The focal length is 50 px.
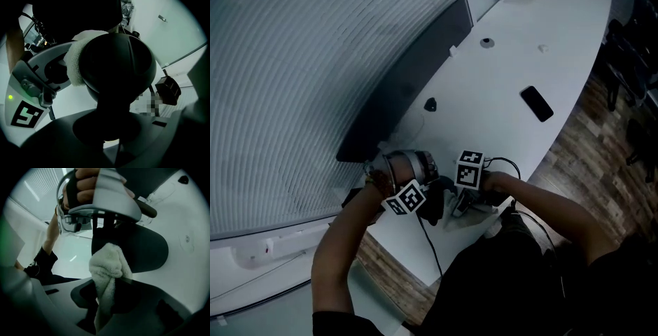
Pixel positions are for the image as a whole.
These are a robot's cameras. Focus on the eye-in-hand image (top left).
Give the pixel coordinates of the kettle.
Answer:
(118,62)

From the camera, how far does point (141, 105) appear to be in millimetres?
234

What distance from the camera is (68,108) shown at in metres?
0.263

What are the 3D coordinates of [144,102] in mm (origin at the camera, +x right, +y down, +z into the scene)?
(234, 111, 234)

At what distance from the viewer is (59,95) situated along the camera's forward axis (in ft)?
0.919

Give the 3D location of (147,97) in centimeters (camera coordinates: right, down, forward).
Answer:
(25.5, 8.0, 23.8)

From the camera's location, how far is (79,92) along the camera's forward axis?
0.896 feet

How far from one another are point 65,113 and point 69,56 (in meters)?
0.388

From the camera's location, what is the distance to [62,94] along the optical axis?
279mm

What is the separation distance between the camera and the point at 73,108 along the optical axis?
26.1 cm

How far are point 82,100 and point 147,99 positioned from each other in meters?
0.386

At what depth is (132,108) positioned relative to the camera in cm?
22.5

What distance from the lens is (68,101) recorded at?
0.270m
